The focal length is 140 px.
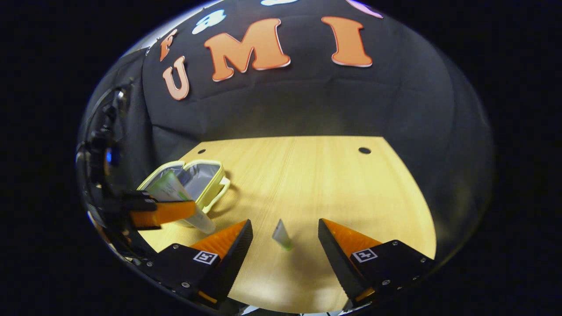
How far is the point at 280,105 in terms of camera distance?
576mm

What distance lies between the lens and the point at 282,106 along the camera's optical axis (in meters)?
0.58

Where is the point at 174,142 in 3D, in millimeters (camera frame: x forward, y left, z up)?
(800, 781, 159)

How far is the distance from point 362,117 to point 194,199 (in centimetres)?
76.0

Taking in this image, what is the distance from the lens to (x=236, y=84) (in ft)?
1.71

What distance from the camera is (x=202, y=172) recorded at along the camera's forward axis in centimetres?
51.4

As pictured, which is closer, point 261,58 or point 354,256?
point 354,256

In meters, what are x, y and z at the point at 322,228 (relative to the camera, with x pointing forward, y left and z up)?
(0.136, -0.045, -0.083)

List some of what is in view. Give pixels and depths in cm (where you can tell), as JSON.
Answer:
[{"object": "small tube", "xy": [281, 235]}, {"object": "worktop", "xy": [315, 184], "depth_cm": 39.9}]

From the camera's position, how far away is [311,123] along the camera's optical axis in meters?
0.62

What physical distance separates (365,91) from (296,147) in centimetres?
41.6

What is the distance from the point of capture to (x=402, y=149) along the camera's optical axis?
1.796ft

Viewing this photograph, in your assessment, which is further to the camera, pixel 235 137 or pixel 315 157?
pixel 235 137

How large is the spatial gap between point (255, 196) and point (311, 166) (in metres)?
0.22

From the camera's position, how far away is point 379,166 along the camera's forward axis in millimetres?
414

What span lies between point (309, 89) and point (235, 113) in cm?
37.8

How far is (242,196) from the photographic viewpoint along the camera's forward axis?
403mm

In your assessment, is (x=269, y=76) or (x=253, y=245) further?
(x=269, y=76)
